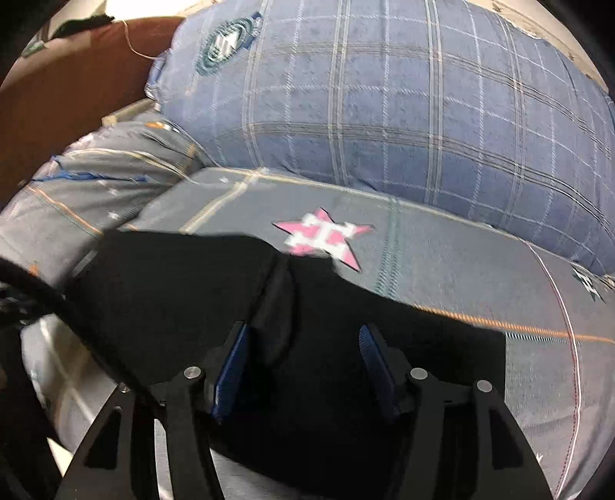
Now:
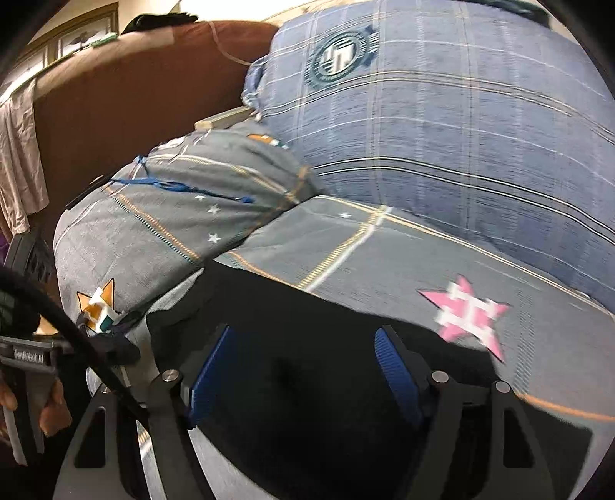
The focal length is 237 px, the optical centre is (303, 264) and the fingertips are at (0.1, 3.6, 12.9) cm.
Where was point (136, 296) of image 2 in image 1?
[54, 273]
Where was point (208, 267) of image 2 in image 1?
[105, 235]
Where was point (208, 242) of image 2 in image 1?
[108, 218]
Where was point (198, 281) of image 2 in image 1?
[97, 247]
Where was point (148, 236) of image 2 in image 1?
[61, 221]
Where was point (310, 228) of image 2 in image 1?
[192, 194]
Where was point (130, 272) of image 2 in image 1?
[48, 254]
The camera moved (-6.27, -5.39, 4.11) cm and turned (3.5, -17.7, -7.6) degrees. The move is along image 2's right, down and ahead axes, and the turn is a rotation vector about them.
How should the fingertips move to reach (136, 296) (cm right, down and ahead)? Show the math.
Same point in image 1: (54, 273)
Lens distortion: too large to triangulate
Estimated depth ≈ 23.8 cm
Right of the camera ≈ -20.8 cm
Down from the camera ≈ 3.9 cm
From the fingertips = (right, down, depth) - fingertips = (-20.8, 3.9, 23.8) - (0.1, 3.6, 12.9) = (-20.9, 0.3, 10.9) cm
Would the fingertips close on that exact spot? no
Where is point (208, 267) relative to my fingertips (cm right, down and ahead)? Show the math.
Same point in image 1: (105, 235)
Lens distortion: too large to triangulate
Estimated depth ≈ 25.4 cm
Right of the camera ≈ -10.8 cm
Down from the camera ≈ 0.3 cm
From the fingertips = (right, down, depth) - fingertips = (-10.8, 0.3, 25.4) - (0.1, 3.6, 12.9) = (-10.9, -3.3, 12.5) cm
Would the fingertips close on that exact spot? no
